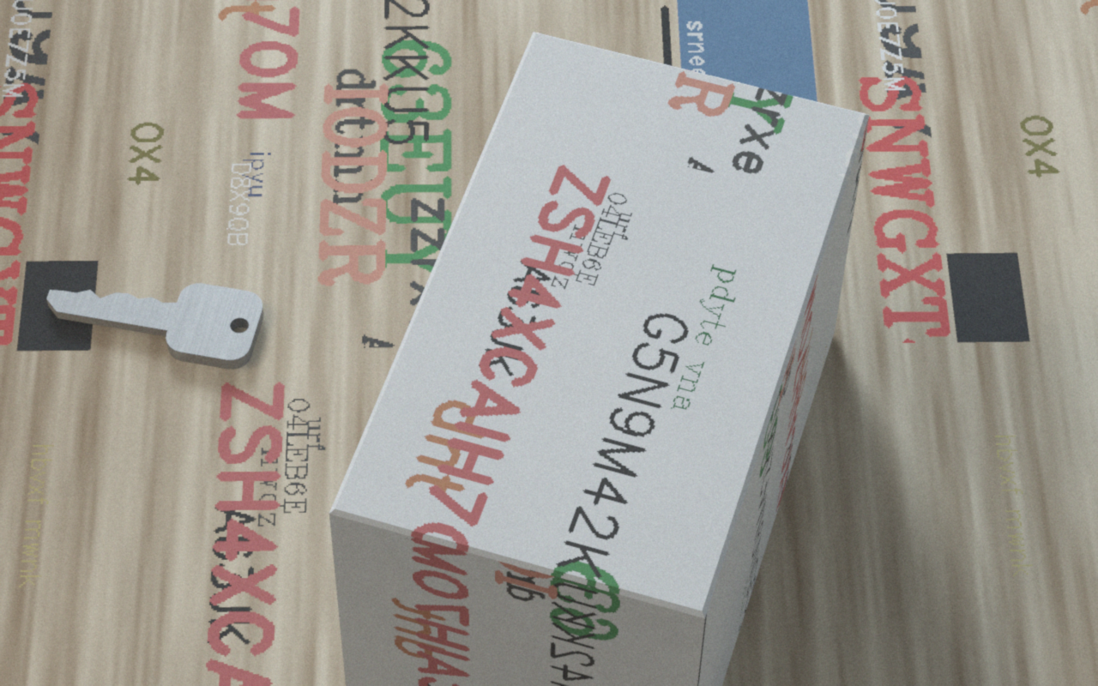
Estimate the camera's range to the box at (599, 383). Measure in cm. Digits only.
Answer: 51.4
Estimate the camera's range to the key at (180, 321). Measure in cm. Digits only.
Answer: 60.6
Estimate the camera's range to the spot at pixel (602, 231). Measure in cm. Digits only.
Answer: 53.3
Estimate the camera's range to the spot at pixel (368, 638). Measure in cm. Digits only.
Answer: 53.1
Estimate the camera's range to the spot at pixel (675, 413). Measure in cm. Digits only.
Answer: 51.0
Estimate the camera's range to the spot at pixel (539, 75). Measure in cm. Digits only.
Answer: 55.5
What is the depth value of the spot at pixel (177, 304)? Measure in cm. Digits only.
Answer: 60.8
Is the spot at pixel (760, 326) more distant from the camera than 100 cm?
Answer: No
